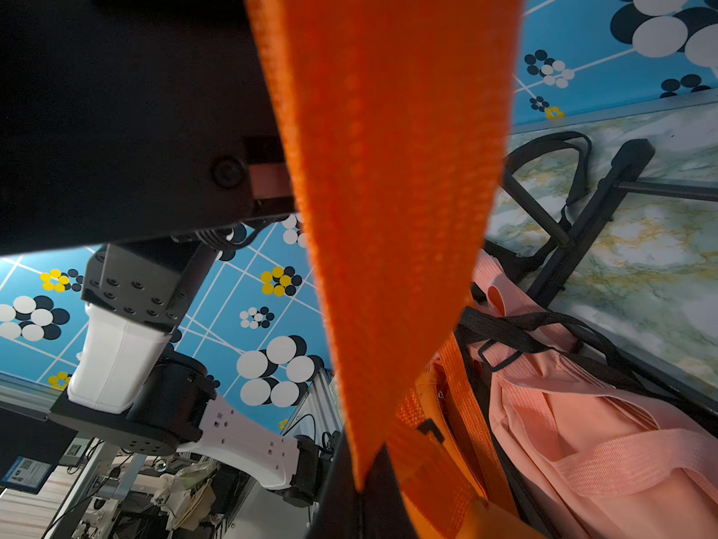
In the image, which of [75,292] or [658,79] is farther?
[75,292]

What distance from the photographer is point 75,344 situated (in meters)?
0.66

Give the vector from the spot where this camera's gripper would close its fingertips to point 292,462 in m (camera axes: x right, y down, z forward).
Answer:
(-0.108, 0.247, 0.401)

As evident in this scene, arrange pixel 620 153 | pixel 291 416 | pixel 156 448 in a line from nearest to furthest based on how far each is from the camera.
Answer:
pixel 156 448, pixel 620 153, pixel 291 416

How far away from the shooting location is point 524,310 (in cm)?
37.6

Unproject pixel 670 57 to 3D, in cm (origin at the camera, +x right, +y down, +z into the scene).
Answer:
(40.7, -25.9, 40.0)

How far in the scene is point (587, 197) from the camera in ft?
1.47

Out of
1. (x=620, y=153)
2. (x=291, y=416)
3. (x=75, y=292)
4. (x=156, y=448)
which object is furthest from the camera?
(x=291, y=416)

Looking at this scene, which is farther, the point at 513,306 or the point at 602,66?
the point at 602,66

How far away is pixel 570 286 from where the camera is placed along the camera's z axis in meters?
0.41

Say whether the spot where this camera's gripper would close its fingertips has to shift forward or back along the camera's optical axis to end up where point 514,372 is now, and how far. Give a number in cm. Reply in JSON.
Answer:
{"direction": "forward", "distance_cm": 26.1}

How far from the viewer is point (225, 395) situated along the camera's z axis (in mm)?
807

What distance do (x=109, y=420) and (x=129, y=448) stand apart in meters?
0.05

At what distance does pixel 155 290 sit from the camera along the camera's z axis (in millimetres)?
186

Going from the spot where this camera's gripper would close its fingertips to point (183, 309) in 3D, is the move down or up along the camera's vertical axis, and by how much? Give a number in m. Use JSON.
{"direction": "up", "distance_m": 0.025}

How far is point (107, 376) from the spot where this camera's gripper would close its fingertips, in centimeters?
26.8

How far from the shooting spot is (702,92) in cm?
40.2

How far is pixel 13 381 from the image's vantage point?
25.29 inches

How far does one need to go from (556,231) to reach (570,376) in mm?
175

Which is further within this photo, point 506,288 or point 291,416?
point 291,416

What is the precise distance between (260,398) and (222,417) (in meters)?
0.47

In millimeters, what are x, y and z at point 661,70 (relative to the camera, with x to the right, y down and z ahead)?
(413, -255, 418)

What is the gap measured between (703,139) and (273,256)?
2.404 ft

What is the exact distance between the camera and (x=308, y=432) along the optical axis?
29.14 inches

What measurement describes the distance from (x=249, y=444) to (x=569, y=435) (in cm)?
39.1

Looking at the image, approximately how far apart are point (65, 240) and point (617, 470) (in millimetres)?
369

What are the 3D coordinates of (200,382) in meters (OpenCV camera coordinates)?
(-0.195, 0.130, 0.366)
